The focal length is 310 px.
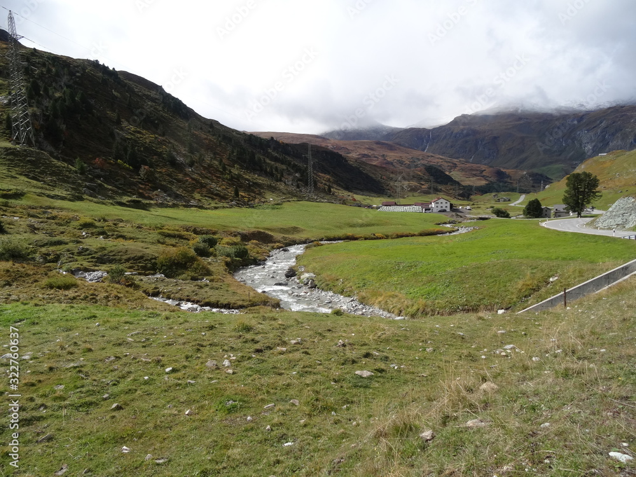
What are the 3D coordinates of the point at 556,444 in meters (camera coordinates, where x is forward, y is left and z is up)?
(5.06, -3.87, -3.33)

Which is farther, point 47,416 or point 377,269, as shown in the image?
point 377,269

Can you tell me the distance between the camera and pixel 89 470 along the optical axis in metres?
6.60

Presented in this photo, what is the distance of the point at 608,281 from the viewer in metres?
21.9

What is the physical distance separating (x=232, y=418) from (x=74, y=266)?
94.9ft

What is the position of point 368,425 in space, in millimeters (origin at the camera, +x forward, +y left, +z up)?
(8031, -1300, -4800)

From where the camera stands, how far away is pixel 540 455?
16.2 ft

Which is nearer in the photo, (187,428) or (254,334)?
(187,428)

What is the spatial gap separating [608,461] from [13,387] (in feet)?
46.0

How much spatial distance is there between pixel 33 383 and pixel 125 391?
2731 mm

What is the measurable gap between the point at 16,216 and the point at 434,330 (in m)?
54.1

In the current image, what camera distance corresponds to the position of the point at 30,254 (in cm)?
2961

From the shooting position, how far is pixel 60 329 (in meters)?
14.4

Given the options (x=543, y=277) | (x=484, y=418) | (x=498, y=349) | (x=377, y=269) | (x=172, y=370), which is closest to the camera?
(x=484, y=418)

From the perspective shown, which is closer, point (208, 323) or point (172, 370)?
point (172, 370)

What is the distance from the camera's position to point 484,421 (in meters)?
6.41

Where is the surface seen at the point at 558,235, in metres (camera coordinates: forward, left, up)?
(44.38, -34.20, 0.50)

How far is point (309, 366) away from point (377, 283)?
21696 millimetres

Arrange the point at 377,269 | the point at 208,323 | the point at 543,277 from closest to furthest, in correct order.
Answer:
the point at 208,323 → the point at 543,277 → the point at 377,269

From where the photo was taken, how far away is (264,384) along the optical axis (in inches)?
412

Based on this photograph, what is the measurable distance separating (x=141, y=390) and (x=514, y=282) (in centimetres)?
2657

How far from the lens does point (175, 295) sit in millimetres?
26906

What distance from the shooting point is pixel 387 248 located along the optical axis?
54406mm
